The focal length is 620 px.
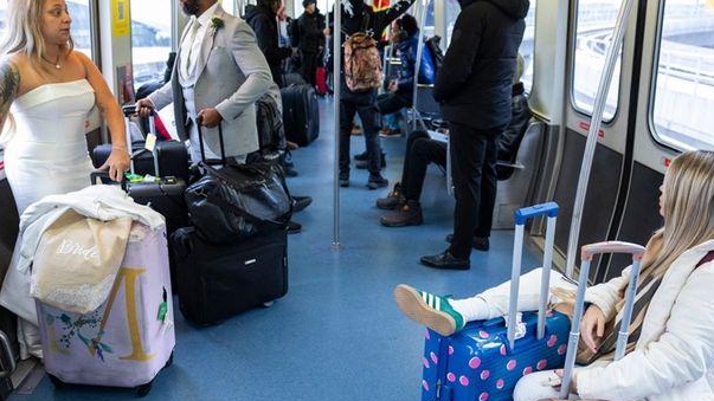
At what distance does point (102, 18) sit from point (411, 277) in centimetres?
324

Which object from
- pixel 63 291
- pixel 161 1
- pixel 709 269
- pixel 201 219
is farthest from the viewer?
pixel 161 1

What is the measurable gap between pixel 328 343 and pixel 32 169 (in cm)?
179

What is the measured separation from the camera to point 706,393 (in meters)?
1.91

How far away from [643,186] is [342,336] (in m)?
2.06

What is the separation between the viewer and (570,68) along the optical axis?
4.95 meters

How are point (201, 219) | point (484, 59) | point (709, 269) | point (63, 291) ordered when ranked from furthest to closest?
point (484, 59) → point (201, 219) → point (63, 291) → point (709, 269)

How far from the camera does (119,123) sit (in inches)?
122

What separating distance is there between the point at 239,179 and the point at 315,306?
3.18ft

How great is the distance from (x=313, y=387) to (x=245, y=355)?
48 centimetres

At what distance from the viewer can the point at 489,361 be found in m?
2.05

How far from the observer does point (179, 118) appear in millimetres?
3967

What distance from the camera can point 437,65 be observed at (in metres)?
7.38

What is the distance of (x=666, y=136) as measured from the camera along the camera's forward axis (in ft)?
12.3

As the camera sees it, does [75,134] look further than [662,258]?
Yes

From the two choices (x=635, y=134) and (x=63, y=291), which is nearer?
(x=63, y=291)

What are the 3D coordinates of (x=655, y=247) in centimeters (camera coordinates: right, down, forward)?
(102, 16, 216)

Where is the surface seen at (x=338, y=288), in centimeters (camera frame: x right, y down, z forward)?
(-13, 59, 423)

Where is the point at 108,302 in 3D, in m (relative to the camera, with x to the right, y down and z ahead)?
(-1.12, 0.46, 2.78)

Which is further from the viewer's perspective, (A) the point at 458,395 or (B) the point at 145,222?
(B) the point at 145,222

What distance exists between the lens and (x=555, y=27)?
16.4ft

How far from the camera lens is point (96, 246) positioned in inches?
102

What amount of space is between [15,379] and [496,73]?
3.28 meters
